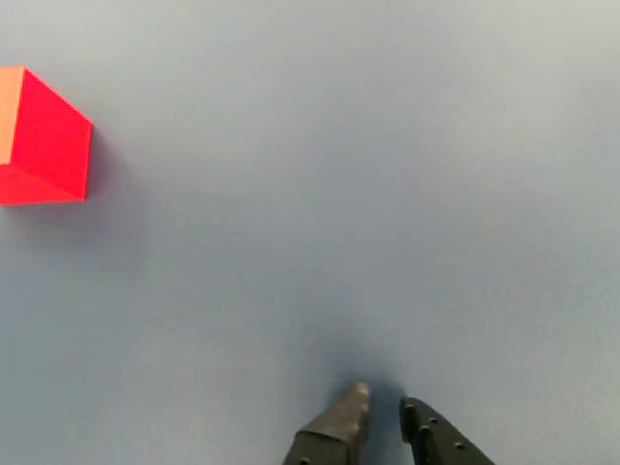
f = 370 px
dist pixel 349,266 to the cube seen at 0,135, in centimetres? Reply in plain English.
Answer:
The segment joining pixel 349,266 and the cube seen at 0,135 has a length of 11.9 cm.
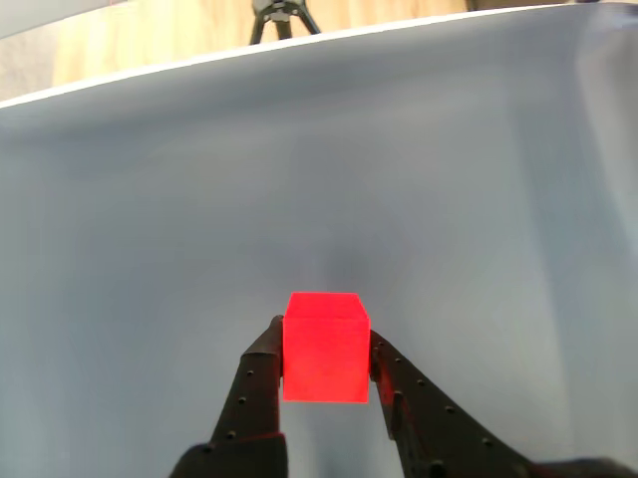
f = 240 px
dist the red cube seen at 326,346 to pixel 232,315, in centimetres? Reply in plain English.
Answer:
The segment joining the red cube seen at 326,346 and pixel 232,315 has a length of 13.5 cm.
